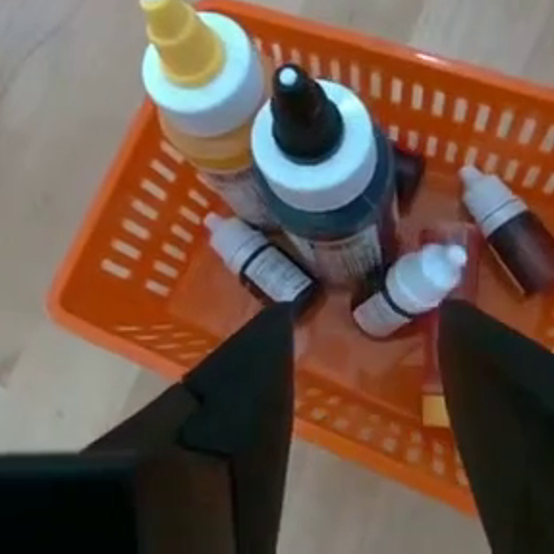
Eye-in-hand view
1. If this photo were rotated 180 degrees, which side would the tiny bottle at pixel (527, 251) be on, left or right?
Left.
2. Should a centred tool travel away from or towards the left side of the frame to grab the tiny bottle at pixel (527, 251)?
Away from.
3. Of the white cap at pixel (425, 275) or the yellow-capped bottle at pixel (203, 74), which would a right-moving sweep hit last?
The white cap.
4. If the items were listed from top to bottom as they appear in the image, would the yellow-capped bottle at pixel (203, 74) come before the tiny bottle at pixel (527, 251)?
Yes.
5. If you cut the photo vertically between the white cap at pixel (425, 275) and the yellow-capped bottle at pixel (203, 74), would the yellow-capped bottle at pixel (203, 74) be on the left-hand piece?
Yes.
